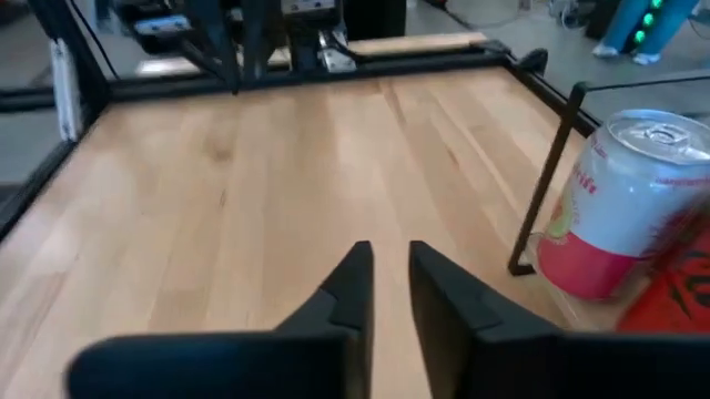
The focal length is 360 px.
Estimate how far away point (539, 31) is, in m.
3.219
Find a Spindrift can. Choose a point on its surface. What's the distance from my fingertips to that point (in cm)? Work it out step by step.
Where the fingertips would meet: pixel (387, 260), depth ≈ 10.9 cm
Spindrift can: pixel (637, 186), depth ≈ 18.7 cm
Forward = object depth - fingertip depth = 18.7 - 10.9 = 7.8 cm
Right of the fingertips ≈ 14.0 cm
Down from the fingertips ≈ -2.5 cm
Distance = √(forward² + right² + down²) = √(7.8² + 14.0² + (-2.5)²) = 16.2 cm
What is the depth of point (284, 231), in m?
0.375
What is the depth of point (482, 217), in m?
0.380
